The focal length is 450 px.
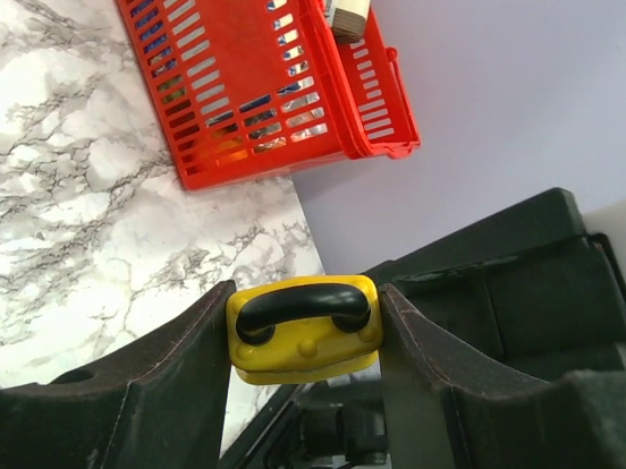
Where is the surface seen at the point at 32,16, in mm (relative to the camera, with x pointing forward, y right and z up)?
(416, -261, 203)

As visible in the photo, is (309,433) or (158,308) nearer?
(158,308)

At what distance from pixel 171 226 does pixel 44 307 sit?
6.84 inches

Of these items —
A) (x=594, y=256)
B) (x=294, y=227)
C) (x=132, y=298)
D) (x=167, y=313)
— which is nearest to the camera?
(x=594, y=256)

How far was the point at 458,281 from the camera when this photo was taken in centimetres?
20.1

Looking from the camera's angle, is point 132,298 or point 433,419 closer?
point 433,419

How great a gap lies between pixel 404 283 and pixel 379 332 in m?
0.066

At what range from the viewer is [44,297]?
0.356 meters

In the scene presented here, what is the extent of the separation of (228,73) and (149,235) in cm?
18.9

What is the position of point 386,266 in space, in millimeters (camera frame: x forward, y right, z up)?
(187, 31, -14)

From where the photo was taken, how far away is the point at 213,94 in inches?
18.92

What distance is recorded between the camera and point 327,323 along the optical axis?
12.7cm

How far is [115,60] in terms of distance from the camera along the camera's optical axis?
0.496 meters

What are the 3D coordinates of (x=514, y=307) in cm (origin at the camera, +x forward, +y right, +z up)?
(19.0, 8.8, -3.2)

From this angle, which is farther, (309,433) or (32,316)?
(309,433)

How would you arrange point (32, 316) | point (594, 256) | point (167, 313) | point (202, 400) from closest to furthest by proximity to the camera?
point (202, 400)
point (594, 256)
point (32, 316)
point (167, 313)

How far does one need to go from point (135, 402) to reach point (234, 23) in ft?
1.481

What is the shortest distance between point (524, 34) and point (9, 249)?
2.291ft

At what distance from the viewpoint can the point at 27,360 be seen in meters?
0.332

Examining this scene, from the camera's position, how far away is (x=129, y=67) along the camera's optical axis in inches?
20.27

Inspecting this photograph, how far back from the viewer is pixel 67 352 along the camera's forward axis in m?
0.361

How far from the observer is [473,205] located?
0.736m

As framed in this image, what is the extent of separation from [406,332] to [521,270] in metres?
0.115
